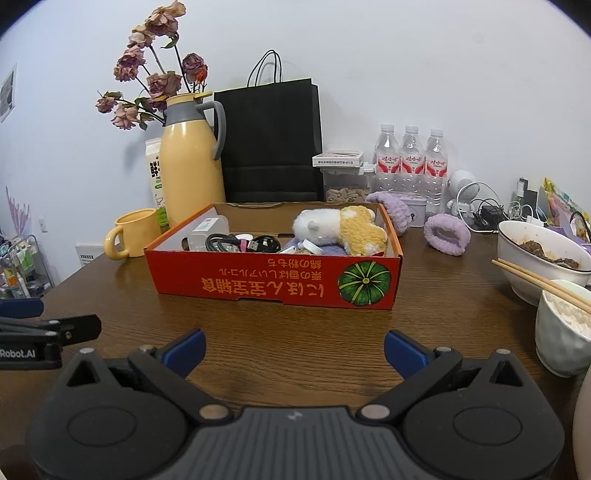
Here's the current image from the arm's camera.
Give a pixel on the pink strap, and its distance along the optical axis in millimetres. I don't see a pink strap.
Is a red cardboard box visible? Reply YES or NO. YES
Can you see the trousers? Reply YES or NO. NO
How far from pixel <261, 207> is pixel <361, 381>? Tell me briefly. The distance from pixel <361, 381> to pixel <261, 207> is 383 mm.
